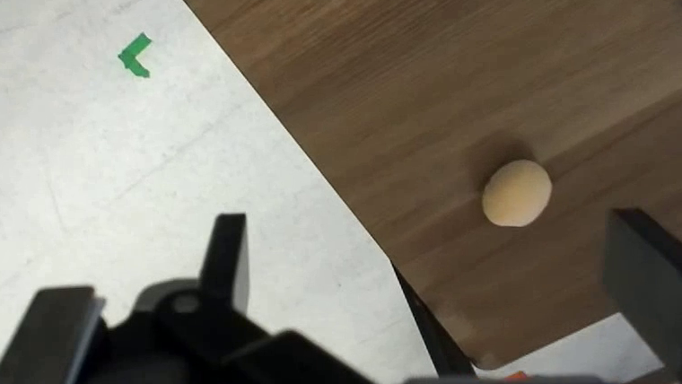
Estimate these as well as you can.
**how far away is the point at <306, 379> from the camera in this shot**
Somewhere near 0.1 m.

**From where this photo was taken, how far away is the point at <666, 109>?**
The point at <666, 109> sits about 0.5 m away.

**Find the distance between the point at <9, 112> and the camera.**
The camera is 1.3 m from the point at <9, 112>.

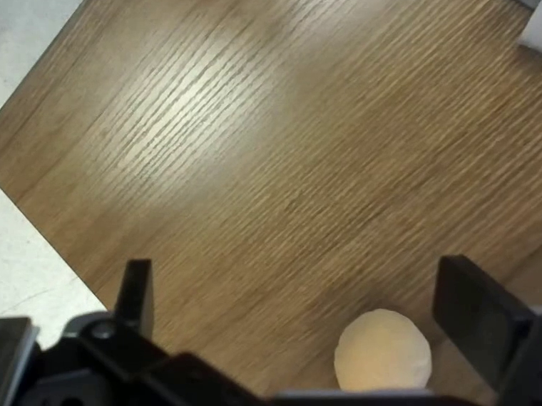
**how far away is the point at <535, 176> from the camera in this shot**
Somewhere near 0.3 m.

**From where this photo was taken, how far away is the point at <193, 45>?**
The point at <193, 45> sits about 0.3 m away.

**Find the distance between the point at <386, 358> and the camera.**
The camera is 0.3 m from the point at <386, 358>.

